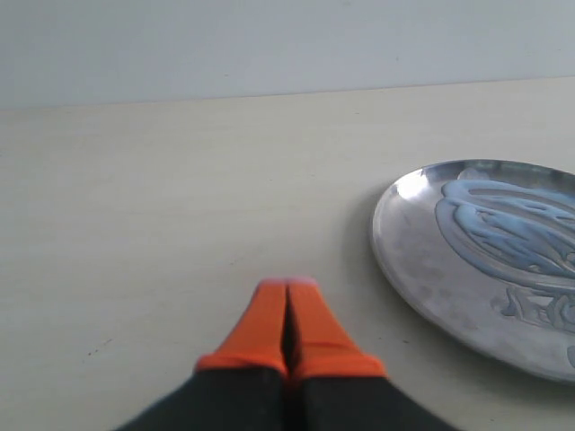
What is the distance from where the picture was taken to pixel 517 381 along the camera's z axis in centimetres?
27.6

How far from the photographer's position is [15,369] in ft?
0.946

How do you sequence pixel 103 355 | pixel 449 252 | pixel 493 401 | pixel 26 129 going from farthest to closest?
1. pixel 26 129
2. pixel 449 252
3. pixel 103 355
4. pixel 493 401

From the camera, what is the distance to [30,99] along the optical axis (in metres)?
0.609

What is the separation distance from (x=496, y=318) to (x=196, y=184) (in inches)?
11.71

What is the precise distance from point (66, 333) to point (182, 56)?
1.312ft

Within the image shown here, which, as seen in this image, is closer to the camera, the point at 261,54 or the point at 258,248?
the point at 258,248

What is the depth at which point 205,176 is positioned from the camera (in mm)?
471

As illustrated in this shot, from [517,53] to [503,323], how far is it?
1.584 ft

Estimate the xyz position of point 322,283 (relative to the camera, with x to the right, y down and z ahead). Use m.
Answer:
(0.029, 0.069, 0.344)

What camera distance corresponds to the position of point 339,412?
0.063 meters

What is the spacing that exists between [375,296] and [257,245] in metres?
0.109

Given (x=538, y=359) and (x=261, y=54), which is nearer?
(x=538, y=359)

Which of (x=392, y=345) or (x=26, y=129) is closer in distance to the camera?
(x=392, y=345)

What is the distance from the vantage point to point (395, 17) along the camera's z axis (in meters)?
0.594

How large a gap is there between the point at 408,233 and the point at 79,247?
0.282 meters

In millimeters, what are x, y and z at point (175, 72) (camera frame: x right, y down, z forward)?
(-151, -167, 607)

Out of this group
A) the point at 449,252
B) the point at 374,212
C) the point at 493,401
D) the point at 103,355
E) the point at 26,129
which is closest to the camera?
the point at 493,401

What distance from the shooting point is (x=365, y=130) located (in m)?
0.547

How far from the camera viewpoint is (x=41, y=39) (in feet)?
1.845

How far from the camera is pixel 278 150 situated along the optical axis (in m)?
0.512

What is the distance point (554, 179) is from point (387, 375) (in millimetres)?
280

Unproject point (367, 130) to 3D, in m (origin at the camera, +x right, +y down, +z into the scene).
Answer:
(0.100, -0.079, 0.547)
